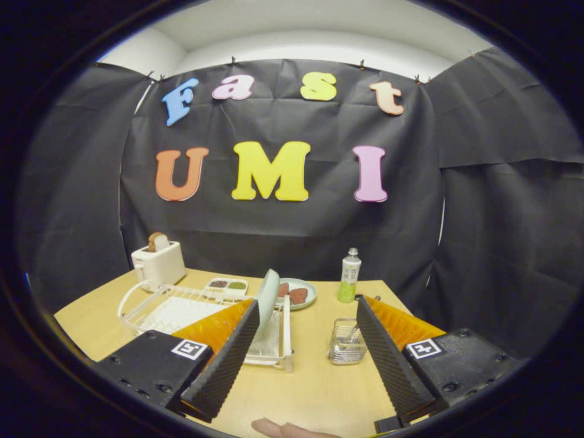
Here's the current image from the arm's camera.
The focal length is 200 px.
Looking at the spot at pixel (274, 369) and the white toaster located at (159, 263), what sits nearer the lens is the spot at pixel (274, 369).
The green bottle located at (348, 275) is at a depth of 587 mm.
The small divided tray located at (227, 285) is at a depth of 680 mm.
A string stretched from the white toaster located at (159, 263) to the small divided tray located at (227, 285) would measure 277 mm.
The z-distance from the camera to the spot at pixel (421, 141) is 823 mm.
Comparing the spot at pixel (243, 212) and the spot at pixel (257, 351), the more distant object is the spot at pixel (243, 212).
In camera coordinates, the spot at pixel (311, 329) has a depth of 440 mm.
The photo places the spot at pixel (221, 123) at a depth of 837 mm.
